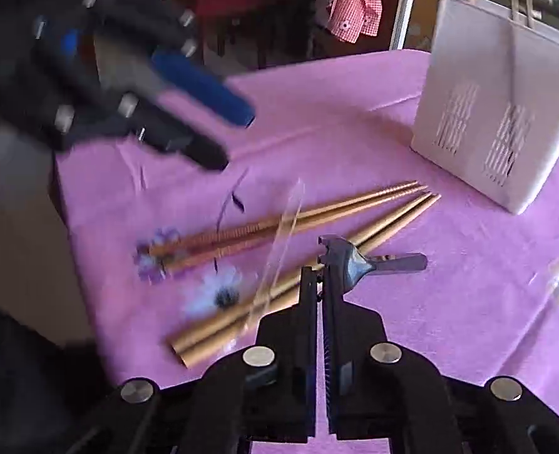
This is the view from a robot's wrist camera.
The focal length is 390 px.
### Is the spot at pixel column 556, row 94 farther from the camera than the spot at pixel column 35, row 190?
No

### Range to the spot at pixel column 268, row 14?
About 1809 millimetres

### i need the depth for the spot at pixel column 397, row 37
About 1189 millimetres

